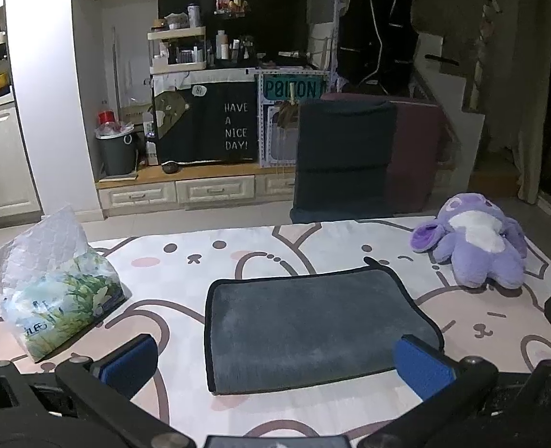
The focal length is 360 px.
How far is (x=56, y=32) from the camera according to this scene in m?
1.505

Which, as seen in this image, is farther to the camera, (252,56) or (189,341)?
(252,56)

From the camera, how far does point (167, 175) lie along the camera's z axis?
2.136 metres

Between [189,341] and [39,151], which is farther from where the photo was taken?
[39,151]

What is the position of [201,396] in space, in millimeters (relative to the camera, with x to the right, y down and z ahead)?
(-85, 196, 375)

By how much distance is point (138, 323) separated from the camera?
466mm

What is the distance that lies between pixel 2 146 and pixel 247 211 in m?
1.674

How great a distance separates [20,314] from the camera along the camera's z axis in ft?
1.208

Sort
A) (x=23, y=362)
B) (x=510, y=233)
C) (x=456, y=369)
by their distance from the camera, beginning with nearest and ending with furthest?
(x=456, y=369) → (x=23, y=362) → (x=510, y=233)

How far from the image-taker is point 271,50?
2200 mm

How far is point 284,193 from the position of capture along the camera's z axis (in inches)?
90.25

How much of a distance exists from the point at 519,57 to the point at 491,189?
120.1 cm

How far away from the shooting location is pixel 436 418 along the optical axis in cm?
6.4

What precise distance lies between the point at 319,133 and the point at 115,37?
5.551 feet

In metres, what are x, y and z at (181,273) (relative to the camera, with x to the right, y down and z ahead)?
(-0.152, 0.078, 0.562)

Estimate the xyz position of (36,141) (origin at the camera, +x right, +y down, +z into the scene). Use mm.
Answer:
(-1439, -529, 1802)

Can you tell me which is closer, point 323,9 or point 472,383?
point 472,383

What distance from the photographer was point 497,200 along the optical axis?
8.294 feet

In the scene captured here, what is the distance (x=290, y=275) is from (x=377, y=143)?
2.970 feet

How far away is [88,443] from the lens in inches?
2.01

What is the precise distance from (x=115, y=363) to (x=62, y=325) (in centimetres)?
38.2

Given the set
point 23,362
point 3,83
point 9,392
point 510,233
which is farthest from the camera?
point 3,83

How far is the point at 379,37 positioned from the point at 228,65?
2.848ft
